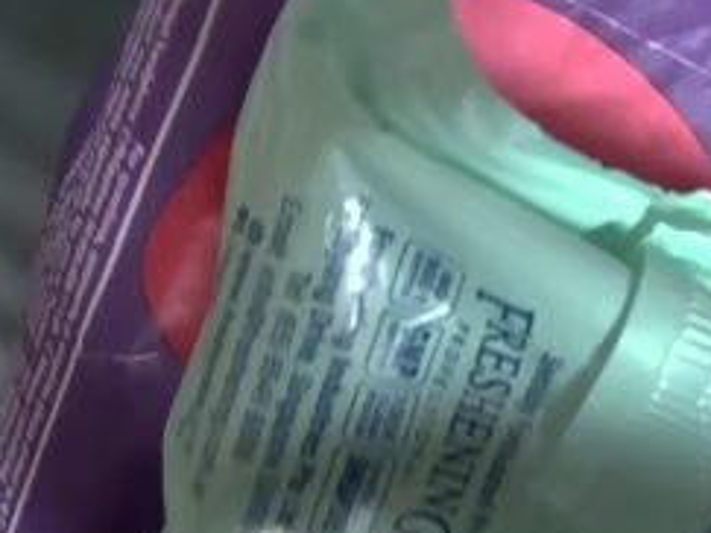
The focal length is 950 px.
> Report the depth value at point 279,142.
Roughly 0.072 m.
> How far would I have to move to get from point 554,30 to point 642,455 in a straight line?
Roughly 0.036 m.
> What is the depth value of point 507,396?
Roughly 0.065 m.
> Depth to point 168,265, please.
Roughly 0.083 m.
